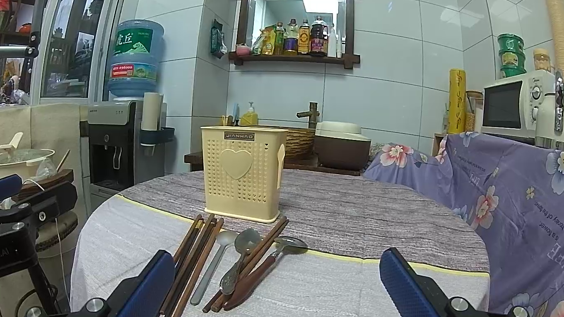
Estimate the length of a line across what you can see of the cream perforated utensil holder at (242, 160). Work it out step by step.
Actual span ≈ 13.4 cm
Edge pixels: (204, 168), (281, 176)
Apparent span = √((281 - 204)² + (176 - 168)²) = 77 px
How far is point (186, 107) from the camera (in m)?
1.161
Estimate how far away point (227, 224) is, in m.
0.403
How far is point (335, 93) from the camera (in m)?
1.376
